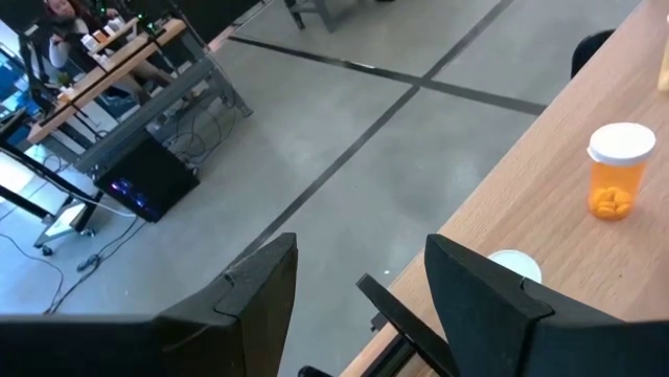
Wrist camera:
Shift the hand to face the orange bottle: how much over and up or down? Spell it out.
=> Right by fourteen centimetres, up by zero centimetres
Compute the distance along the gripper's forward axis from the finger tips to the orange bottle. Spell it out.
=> Eight centimetres
